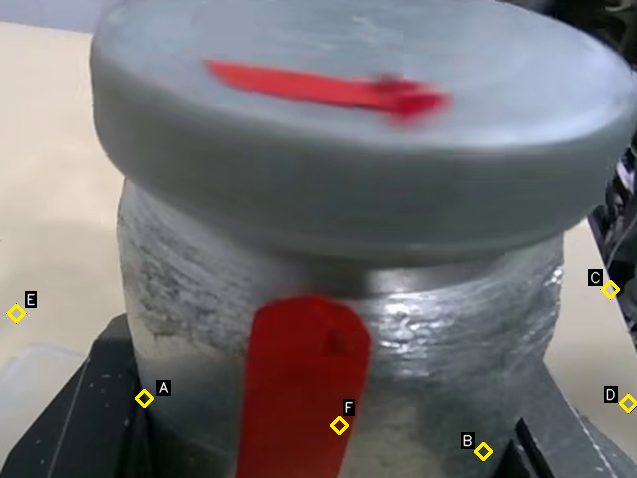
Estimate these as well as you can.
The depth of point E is 29.4 centimetres.
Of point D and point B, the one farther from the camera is point D.
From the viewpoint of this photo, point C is 36.6 centimetres away.
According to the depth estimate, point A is 6.8 centimetres from the camera.
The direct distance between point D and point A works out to 28.1 centimetres.
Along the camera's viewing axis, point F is 5.6 centimetres out.
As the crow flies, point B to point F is 1.7 centimetres.
